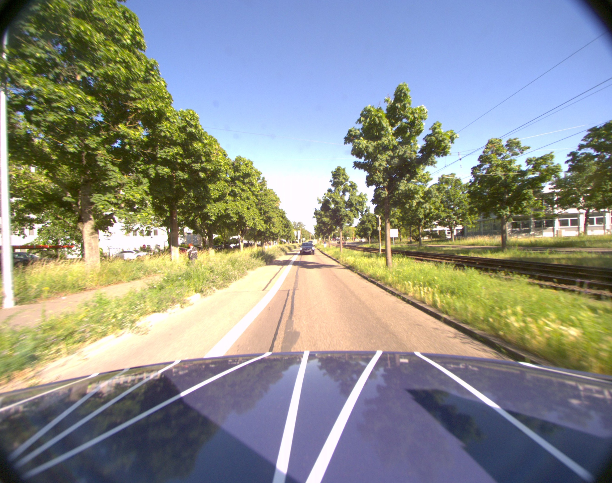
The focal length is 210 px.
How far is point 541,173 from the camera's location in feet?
45.6

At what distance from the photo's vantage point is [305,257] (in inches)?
897

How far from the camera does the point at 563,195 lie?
120 feet

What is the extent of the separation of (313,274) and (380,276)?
374 centimetres

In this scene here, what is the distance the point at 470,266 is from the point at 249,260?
42.1ft

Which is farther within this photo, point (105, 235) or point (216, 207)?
point (216, 207)

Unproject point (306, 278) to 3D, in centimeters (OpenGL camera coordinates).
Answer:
(-5, -159, -982)

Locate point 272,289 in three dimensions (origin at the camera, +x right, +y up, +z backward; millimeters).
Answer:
(-1250, -1657, -7735)

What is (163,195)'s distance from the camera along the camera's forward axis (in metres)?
10.3

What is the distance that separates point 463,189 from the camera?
135ft

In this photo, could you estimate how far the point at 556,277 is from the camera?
901 centimetres

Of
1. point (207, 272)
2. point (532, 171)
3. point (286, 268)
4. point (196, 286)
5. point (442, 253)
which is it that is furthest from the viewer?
point (442, 253)

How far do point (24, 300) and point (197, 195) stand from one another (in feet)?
23.3

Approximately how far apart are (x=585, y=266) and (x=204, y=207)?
20.3 meters

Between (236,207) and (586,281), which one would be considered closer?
(586,281)

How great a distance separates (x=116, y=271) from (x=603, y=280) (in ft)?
61.7

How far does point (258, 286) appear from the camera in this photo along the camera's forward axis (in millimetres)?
8370

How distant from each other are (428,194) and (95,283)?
13.3 m

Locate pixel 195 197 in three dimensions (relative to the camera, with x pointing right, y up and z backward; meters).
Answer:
(-5.90, 2.43, -11.35)

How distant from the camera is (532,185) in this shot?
46.2ft

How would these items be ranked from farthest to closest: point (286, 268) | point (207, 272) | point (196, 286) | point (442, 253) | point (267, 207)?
1. point (267, 207)
2. point (442, 253)
3. point (286, 268)
4. point (207, 272)
5. point (196, 286)

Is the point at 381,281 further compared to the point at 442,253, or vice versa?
the point at 442,253

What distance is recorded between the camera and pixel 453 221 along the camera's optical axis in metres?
39.2
